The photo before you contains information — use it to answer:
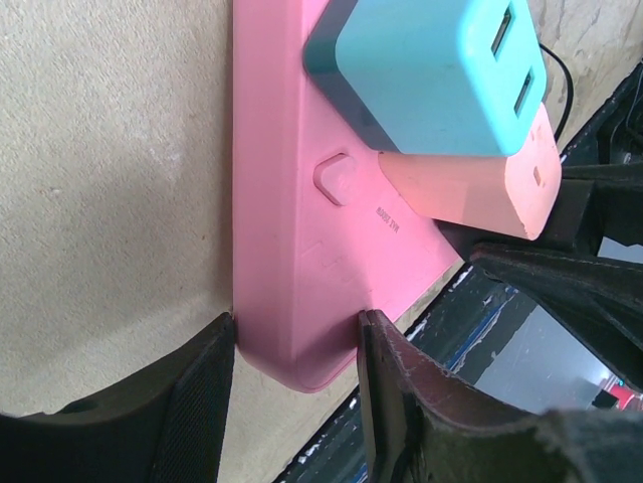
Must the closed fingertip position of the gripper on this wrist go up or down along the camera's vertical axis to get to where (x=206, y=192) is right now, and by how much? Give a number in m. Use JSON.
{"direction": "up", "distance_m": 0.042}

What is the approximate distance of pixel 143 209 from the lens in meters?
0.135

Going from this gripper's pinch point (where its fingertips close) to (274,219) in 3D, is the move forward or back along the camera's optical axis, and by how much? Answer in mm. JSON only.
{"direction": "back", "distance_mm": 28}

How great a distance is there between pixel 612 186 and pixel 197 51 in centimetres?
13.7

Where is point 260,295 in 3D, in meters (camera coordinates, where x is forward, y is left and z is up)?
(0.129, 0.018, -0.016)

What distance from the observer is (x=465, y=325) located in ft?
0.951

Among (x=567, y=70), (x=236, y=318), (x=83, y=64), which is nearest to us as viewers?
(x=83, y=64)

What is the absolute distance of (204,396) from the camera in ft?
0.325

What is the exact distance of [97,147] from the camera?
0.120m

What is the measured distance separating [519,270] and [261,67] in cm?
10.5

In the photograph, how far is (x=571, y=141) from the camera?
0.302m

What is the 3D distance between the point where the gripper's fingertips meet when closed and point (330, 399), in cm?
10.7

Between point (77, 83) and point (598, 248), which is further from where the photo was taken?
point (598, 248)

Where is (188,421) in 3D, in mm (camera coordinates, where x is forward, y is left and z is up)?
(88, 27, -37)

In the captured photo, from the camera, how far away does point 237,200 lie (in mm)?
128

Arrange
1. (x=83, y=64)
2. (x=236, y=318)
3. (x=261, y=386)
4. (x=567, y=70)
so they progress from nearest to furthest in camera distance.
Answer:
1. (x=83, y=64)
2. (x=236, y=318)
3. (x=261, y=386)
4. (x=567, y=70)

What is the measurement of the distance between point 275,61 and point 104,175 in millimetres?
59

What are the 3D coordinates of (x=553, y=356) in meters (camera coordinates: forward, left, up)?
(0.432, -0.235, -0.117)

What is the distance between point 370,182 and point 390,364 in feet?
0.192

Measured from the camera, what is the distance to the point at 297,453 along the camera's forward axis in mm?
237

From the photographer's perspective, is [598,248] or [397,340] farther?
[598,248]

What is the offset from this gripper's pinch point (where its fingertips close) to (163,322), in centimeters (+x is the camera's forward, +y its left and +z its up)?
(0.6, 5.0, -0.3)

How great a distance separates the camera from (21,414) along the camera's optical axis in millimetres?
134

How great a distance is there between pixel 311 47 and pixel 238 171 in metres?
0.041

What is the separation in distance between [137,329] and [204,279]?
2.8 cm

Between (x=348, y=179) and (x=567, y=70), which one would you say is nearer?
(x=348, y=179)

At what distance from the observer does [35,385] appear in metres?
0.134
